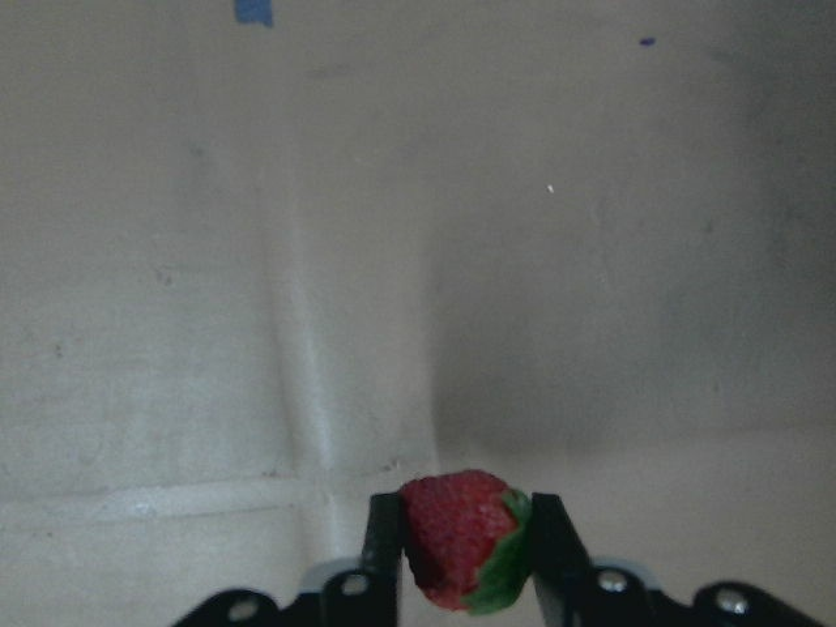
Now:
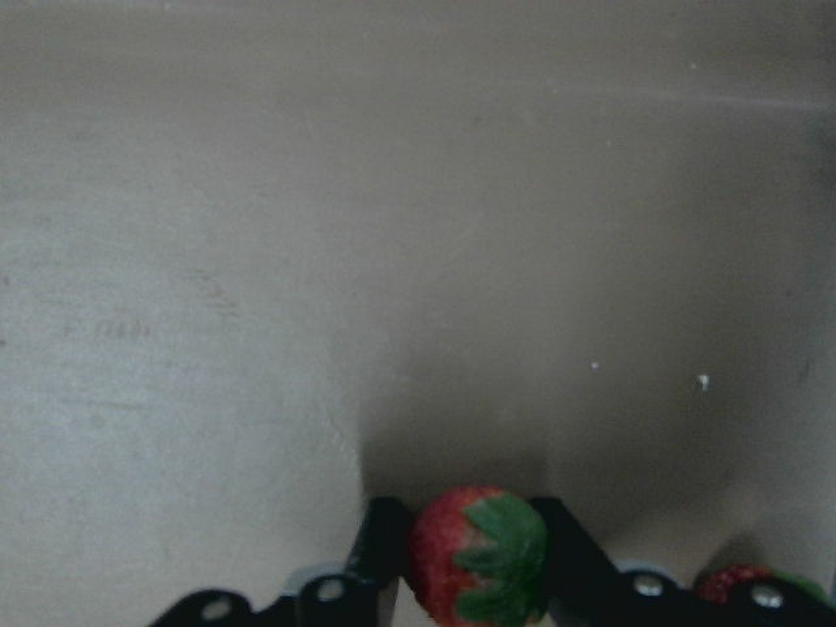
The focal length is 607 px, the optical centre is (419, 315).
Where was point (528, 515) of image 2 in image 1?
moved
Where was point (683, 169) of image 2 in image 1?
out of view
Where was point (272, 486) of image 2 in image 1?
out of view
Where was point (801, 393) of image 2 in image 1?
out of view
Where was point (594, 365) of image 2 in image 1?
out of view
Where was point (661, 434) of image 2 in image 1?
out of view
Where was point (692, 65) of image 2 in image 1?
out of view
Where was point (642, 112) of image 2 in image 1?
out of view
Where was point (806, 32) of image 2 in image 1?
out of view
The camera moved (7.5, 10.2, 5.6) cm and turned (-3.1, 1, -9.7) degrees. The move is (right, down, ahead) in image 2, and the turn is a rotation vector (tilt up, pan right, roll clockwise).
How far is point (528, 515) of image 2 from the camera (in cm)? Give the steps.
In image 1: it moved, so can't triangulate
Estimated depth ≈ 13.6 cm
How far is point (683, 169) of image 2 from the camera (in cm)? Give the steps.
In image 1: out of view, so can't triangulate
Estimated depth ≈ 13.8 cm
